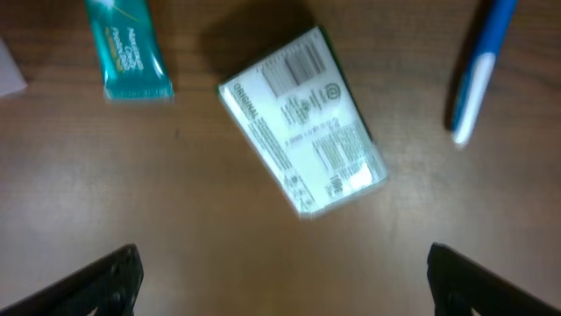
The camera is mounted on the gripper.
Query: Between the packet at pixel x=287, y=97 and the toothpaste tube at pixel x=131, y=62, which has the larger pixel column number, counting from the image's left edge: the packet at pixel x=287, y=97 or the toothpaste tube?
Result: the packet
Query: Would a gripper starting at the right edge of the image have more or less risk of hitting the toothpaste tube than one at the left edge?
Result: less
